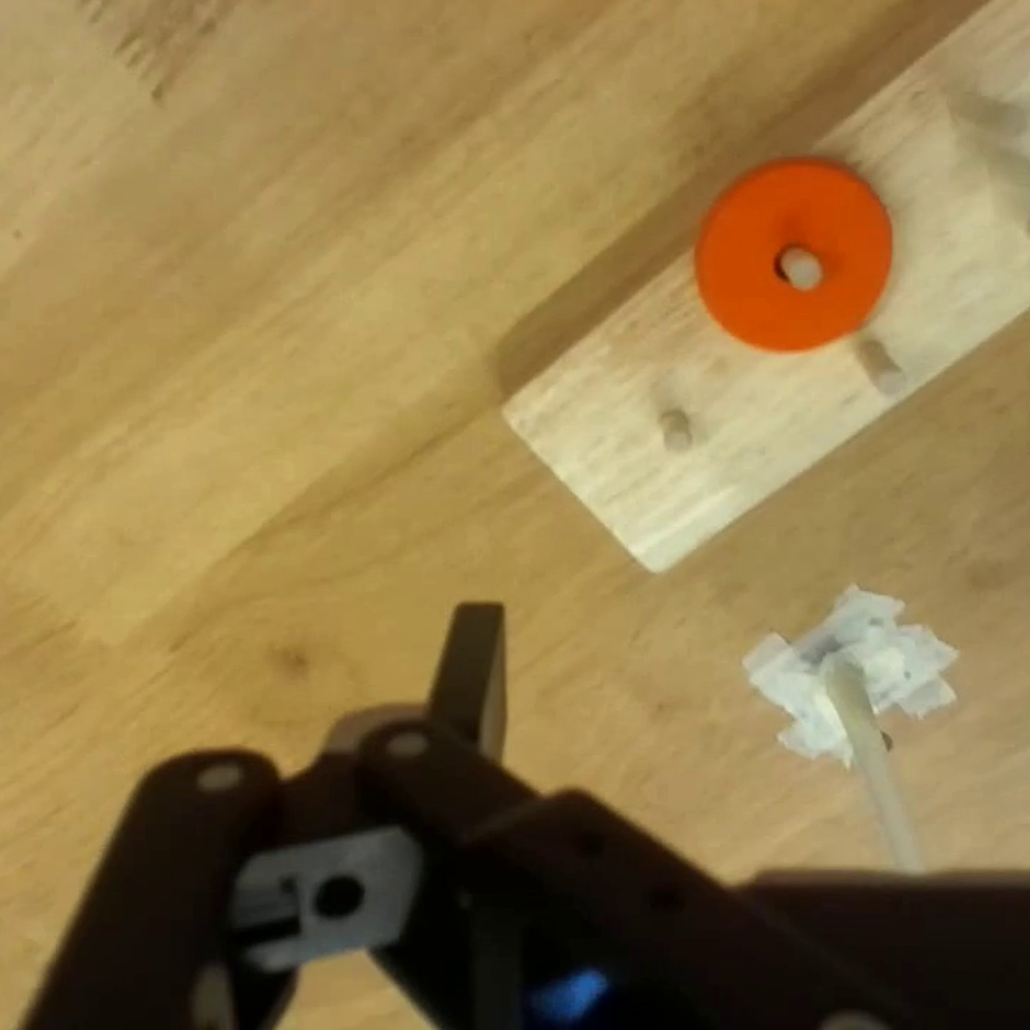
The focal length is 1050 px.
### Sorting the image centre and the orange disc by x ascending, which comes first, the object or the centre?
The centre.

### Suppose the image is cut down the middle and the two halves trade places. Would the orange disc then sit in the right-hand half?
No.

